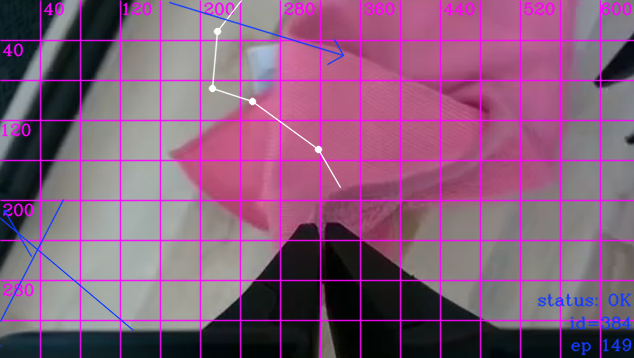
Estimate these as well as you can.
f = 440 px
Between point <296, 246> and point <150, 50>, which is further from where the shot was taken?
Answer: point <150, 50>
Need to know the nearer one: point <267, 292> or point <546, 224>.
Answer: point <267, 292>
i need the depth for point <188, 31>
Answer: 27.3 cm
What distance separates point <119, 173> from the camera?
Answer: 26.8 cm
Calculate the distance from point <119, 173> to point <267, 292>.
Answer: 23.3 cm
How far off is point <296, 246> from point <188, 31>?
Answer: 22.7 cm
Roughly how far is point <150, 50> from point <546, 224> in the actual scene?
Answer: 26.5 cm
